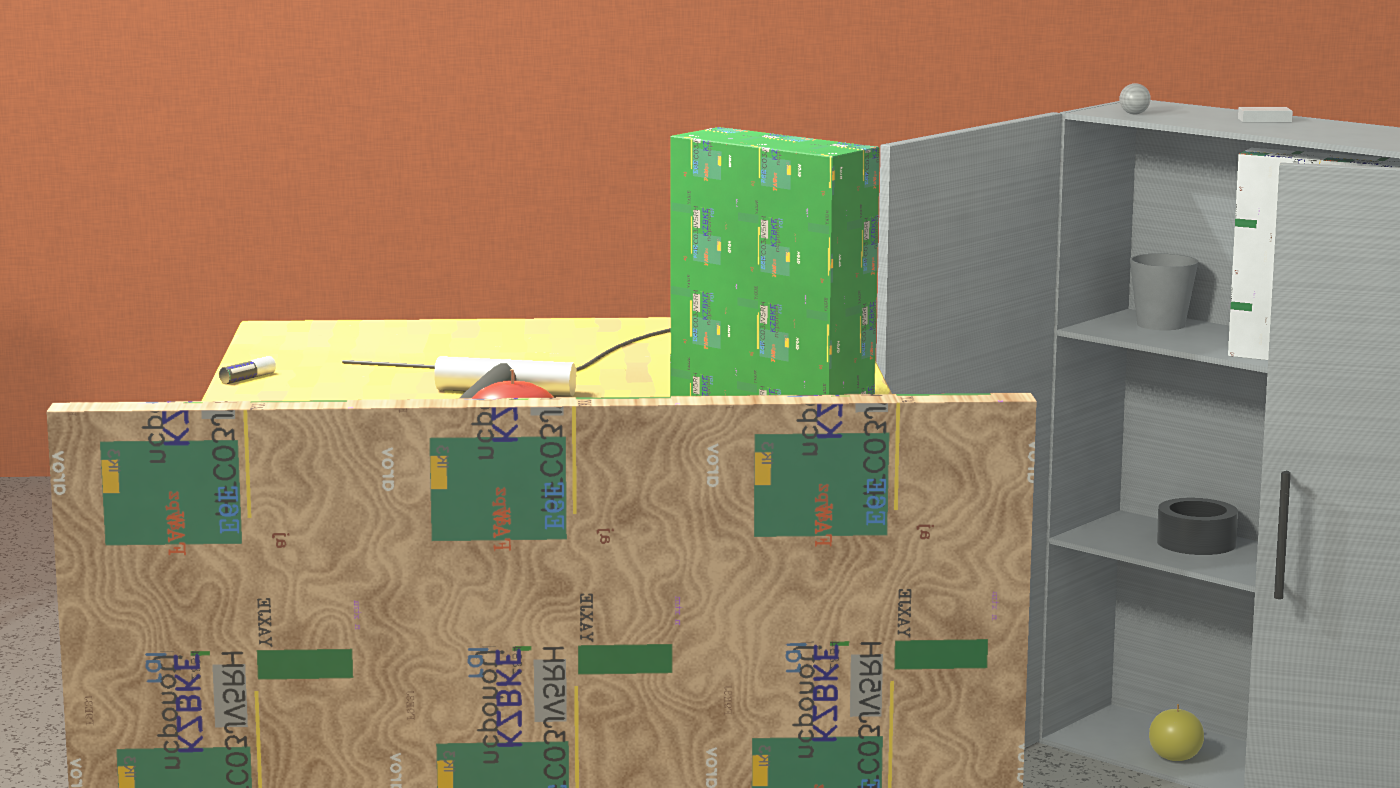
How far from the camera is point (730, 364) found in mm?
2084

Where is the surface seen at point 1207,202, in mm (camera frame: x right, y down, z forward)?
(674, -254, 3571)

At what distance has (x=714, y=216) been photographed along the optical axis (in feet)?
6.78

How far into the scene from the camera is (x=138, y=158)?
15.868 ft

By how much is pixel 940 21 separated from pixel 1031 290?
4.856 feet

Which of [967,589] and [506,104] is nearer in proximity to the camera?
[967,589]

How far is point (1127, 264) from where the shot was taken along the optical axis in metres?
3.66

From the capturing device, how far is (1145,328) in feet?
11.70

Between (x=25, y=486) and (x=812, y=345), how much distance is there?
3168 mm

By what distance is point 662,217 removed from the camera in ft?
16.18

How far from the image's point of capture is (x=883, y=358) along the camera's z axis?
10.778 feet

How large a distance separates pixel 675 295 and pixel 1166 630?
1.81 meters

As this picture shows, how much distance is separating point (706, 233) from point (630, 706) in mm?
571

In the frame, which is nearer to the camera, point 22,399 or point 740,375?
point 740,375

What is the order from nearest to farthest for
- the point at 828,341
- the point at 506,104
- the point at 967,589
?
the point at 967,589 → the point at 828,341 → the point at 506,104

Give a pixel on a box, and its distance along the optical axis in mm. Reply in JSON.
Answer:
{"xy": [772, 264], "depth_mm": 2039}

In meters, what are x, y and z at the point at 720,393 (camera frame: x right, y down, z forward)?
(0.016, 0.000, 2.096)

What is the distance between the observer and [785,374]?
205.1 cm
